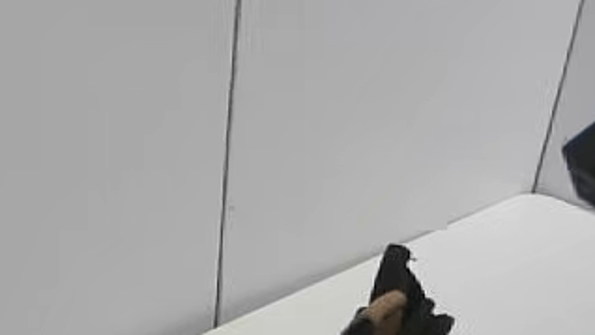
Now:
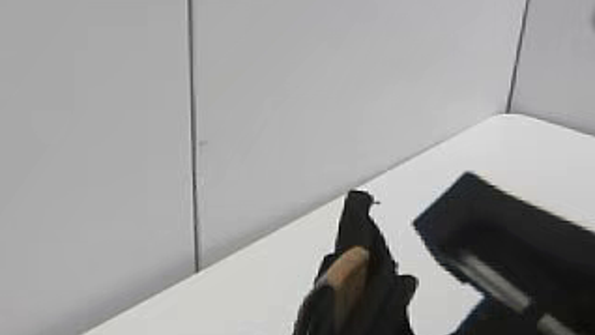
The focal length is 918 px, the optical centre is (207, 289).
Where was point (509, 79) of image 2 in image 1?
[538, 156]
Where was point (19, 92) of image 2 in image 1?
[67, 138]
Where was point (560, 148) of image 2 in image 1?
[584, 231]
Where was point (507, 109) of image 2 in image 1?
[534, 189]
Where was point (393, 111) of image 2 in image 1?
[423, 182]
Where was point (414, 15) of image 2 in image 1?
[449, 92]
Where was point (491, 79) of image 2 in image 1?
[519, 158]
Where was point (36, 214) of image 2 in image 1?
[71, 256]
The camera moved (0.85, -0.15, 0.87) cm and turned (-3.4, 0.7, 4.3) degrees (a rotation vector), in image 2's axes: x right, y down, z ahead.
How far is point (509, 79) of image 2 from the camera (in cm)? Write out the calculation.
In image 1: (538, 156)
Lens distortion: small
With the camera's turn undone = (538, 156) rotated by (3.4, -0.7, -4.3) degrees = (516, 76)
Disparity in x = 516 - 509 = 7 px, too small to triangulate
Estimated depth: about 80.6 cm
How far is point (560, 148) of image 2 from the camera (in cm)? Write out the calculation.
In image 1: (584, 231)
Lens distortion: small
With the camera's turn undone = (584, 231) rotated by (3.4, -0.7, -4.3) degrees = (566, 149)
Disparity in x = 566 - 560 = 6 px, too small to triangulate
Estimated depth: about 74.1 cm
